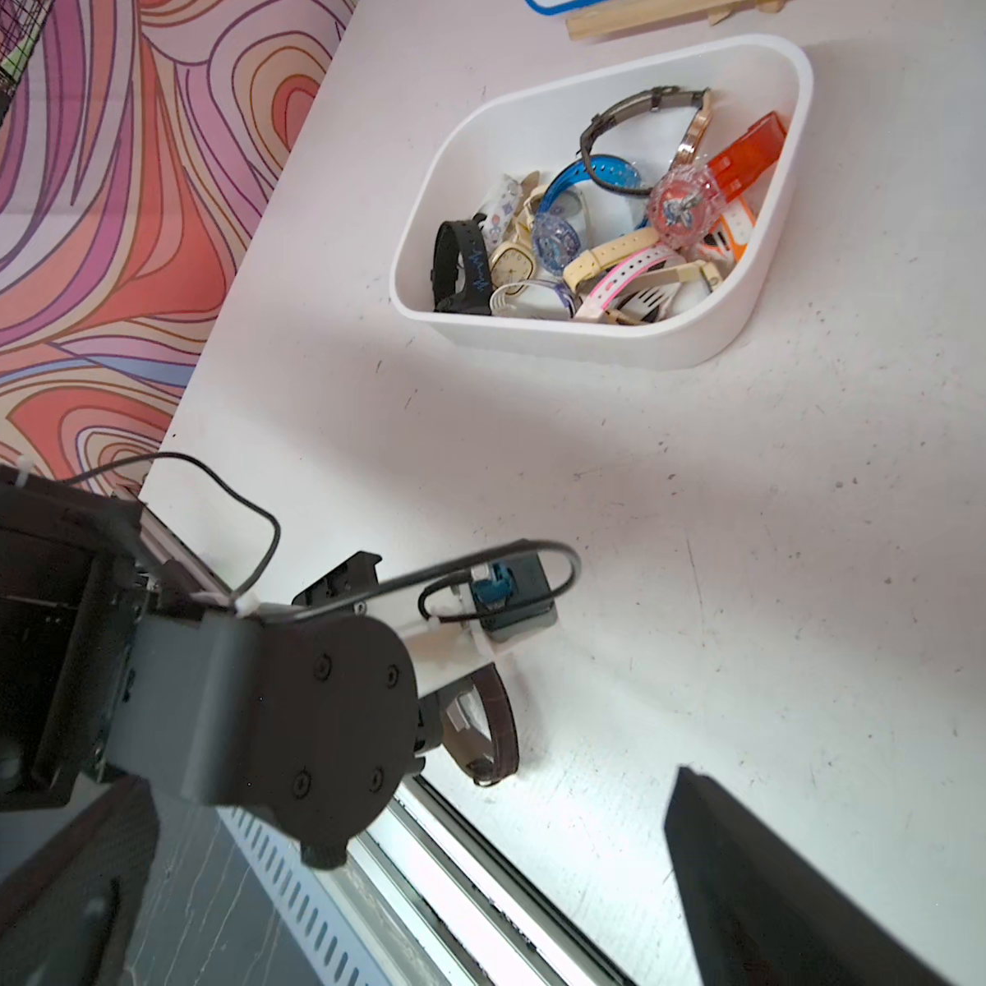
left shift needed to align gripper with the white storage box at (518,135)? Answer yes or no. No
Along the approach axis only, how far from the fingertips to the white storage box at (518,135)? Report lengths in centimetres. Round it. 42 centimetres
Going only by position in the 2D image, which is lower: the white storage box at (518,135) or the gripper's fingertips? The gripper's fingertips
